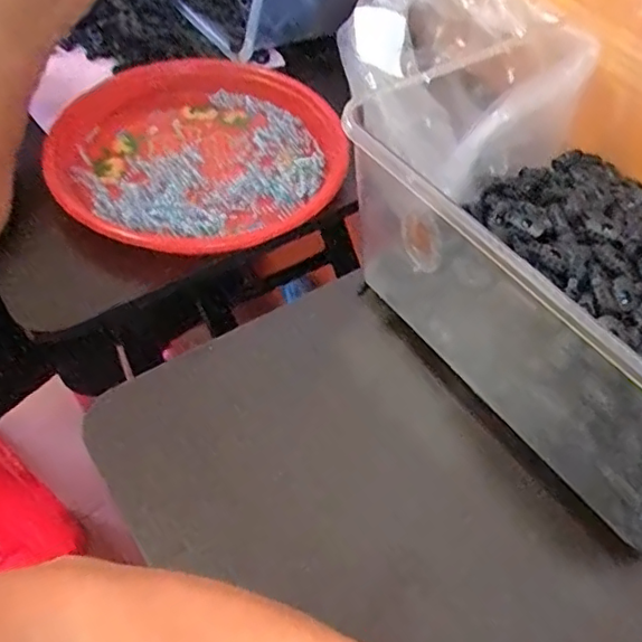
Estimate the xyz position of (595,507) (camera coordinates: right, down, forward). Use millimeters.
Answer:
(151, 103, 360)

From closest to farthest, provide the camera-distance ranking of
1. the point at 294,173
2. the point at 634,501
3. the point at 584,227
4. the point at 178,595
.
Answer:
1. the point at 178,595
2. the point at 634,501
3. the point at 584,227
4. the point at 294,173

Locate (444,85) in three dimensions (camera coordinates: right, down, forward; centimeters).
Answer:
(11.7, -22.3, 61.8)

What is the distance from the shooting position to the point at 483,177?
1.651ft

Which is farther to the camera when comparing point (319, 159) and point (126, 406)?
point (319, 159)

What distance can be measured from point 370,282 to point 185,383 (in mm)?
150

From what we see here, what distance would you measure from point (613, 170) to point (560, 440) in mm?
306

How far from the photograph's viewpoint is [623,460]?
353 millimetres

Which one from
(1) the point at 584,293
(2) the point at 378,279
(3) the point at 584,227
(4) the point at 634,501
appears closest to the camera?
(4) the point at 634,501

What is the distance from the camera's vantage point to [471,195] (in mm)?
509

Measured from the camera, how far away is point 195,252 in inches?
18.81

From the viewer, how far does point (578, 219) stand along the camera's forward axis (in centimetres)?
43.5

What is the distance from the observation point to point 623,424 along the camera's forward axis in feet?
1.15

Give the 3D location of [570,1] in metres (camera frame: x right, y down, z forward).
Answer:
(0.222, -0.284, 0.581)

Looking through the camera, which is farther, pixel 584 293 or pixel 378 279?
pixel 378 279

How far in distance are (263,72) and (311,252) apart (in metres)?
0.19

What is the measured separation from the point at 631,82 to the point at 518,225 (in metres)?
0.19

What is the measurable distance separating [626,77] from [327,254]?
1.078ft

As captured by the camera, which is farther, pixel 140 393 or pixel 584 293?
pixel 140 393

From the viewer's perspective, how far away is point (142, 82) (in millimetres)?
588

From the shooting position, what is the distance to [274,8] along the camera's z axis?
63.0 centimetres

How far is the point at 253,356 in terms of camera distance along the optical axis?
465 mm

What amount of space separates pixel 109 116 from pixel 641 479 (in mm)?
509
